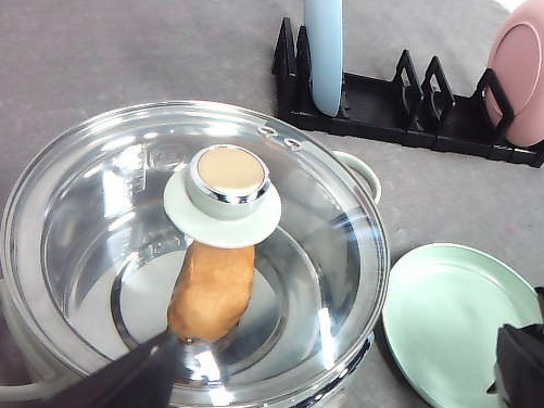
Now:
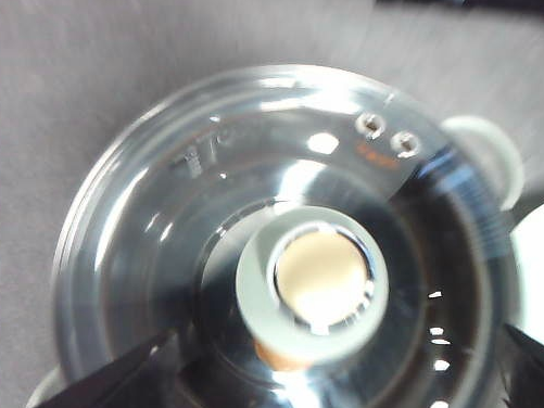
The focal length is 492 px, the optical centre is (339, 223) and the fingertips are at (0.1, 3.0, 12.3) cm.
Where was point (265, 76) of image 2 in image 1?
[189, 102]
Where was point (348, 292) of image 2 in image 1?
[250, 180]
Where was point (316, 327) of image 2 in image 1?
[229, 196]
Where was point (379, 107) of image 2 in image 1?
[272, 122]
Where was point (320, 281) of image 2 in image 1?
[230, 172]
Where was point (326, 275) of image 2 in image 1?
[234, 169]
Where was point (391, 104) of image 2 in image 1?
[280, 122]
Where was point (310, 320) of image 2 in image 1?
[224, 192]
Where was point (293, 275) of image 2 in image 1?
[210, 168]
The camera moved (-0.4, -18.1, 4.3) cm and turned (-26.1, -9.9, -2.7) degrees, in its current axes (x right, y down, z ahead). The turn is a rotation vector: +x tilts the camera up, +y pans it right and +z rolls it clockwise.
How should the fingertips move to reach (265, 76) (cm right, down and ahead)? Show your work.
Match in image 1: (189, 102)
Lens distortion: small
With the camera's turn undone = (189, 102) rotated by (26.1, 9.9, 2.7) degrees = (266, -184)
Parallax in y = -184 − 76 = -260 px
Pixels from centre = -184 − 223 = -407 px
Depth = (focal length × move down − pixels from centre × move ahead) ÷ parallax = (492 × (-18.1) − (-407) × 4.3) ÷ (-260) = (-8905.2 − (-1750.1)) ÷ (-260) = -7155.1 ÷ (-260) = 27.5 cm
Right of the camera = (x − centre x) × depth ÷ focal length = (265 − 339) × 27.5 ÷ 492 = -4.1 cm
Down from the camera = (y − centre y) × depth ÷ focal length = (76 − 223) × 27.5 ÷ 492 = -8.2 cm
From the fingertips = (right, down, depth) − fingertips = (-4.1, -8.2, 27.5) − (0.1, 3.0, 12.3) = (-4.2, -11.2, 15.2) cm
Would the fingertips close on that exact spot? no
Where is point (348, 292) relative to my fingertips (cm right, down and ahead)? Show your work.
Match in image 1: (250, 180)
Lens distortion: small
With the camera's turn undone = (250, 180) rotated by (26.1, 9.9, 2.7) degrees = (338, -74)
Parallax in y = -74 − 292 = -366 px
Pixels from centre = -74 − 223 = -297 px
Depth = (focal length × move down − pixels from centre × move ahead) ÷ parallax = (492 × (-18.1) − (-297) × 4.3) ÷ (-366) = (-8905.2 − (-1277.1)) ÷ (-366) = -7628.1 ÷ (-366) = 20.8 cm
Right of the camera = (x − centre x) × depth ÷ focal length = (348 − 339) × 20.8 ÷ 492 = 0.4 cm
Down from the camera = (y − centre y) × depth ÷ focal length = (292 − 223) × 20.8 ÷ 492 = 2.9 cm
From the fingertips = (right, down, depth) − fingertips = (0.4, 2.9, 20.8) − (0.1, 3.0, 12.3) = (0.3, -0.1, 8.5) cm
Would the fingertips close on that exact spot? no
